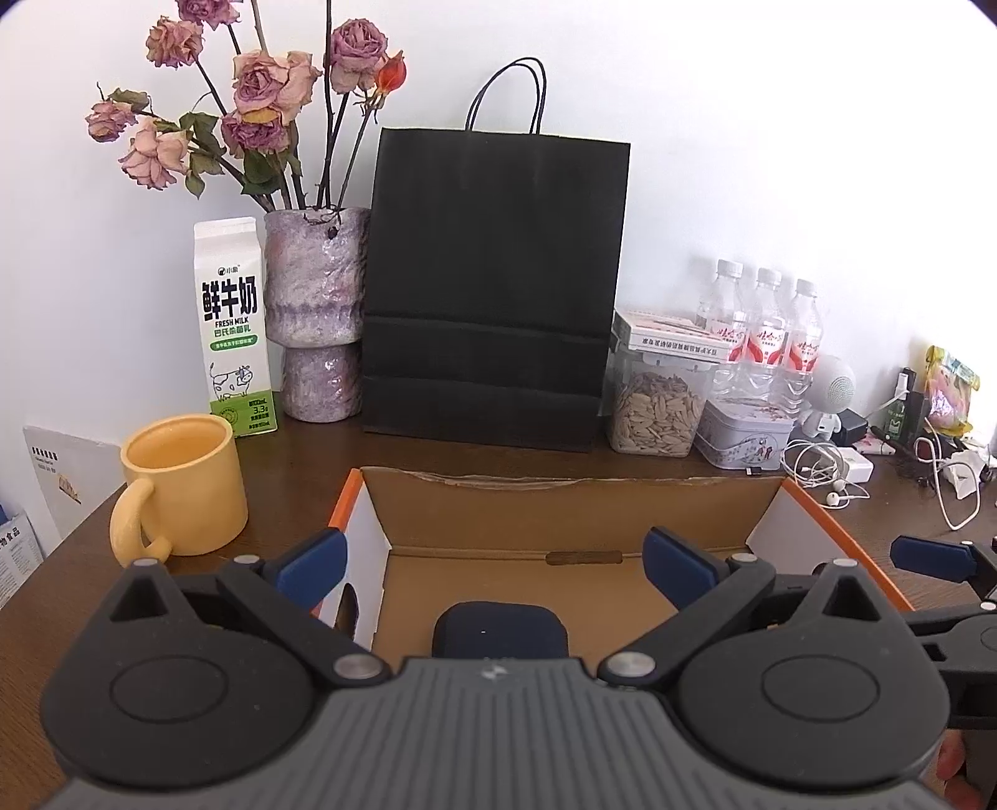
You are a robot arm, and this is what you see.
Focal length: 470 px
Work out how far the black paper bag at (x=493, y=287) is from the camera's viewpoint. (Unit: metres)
0.445

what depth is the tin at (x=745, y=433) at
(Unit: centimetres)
46.5

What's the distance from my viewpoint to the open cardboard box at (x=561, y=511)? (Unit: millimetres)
313

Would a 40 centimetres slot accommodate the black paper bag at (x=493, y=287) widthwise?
Yes

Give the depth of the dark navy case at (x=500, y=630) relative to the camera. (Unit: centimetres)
22.6

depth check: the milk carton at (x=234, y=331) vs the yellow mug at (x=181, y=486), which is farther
milk carton

